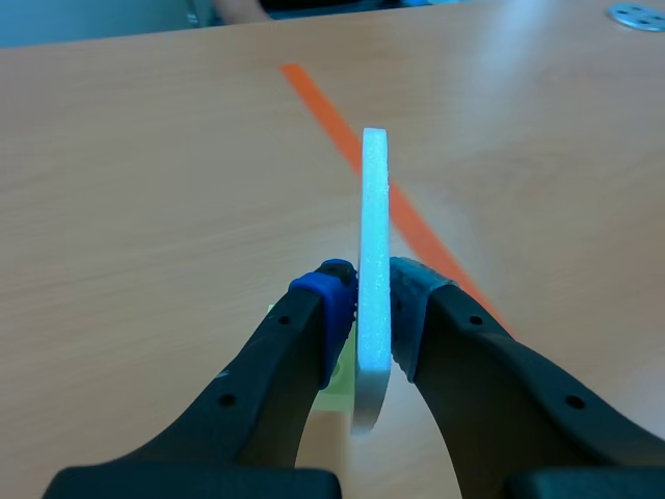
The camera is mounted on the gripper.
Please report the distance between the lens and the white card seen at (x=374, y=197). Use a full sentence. The camera is separated from the white card seen at (x=374, y=197) by 11.5 centimeters.
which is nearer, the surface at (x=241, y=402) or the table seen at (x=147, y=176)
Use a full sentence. For the surface at (x=241, y=402) versus the table seen at (x=147, y=176), closer to the camera is the surface at (x=241, y=402).
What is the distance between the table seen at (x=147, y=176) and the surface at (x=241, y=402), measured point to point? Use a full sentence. The distance separating the table seen at (x=147, y=176) and the surface at (x=241, y=402) is roughly 22.9 centimeters.
